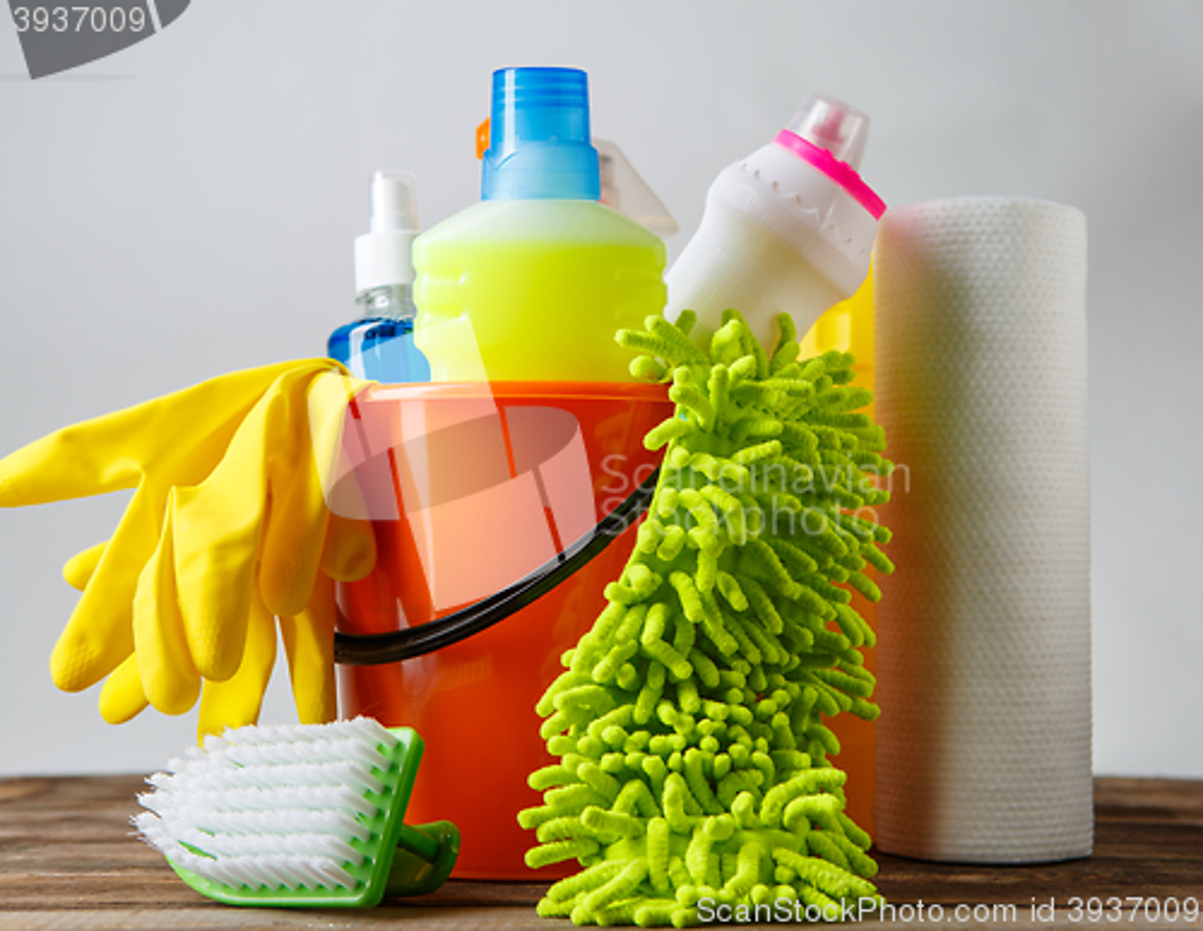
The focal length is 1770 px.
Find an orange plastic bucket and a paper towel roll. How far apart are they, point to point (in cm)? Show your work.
Orange plastic bucket: pixel (465, 552), depth ≈ 63.9 cm
Paper towel roll: pixel (985, 535), depth ≈ 67.6 cm
Offset across the image ≈ 19.6 cm
Depth offset = 67.6 - 63.9 = 3.7 cm
Total distance = sqrt(offset across the image^2 + depth offset^2) = sqrt(19.6^2 + 3.7^2) = 19.9 cm
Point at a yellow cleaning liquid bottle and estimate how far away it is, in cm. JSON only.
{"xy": [860, 347], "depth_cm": 72.5}
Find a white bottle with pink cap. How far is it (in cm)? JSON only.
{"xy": [783, 227], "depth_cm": 64.0}
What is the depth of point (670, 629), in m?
0.600
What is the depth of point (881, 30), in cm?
99.2
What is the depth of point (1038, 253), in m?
0.683
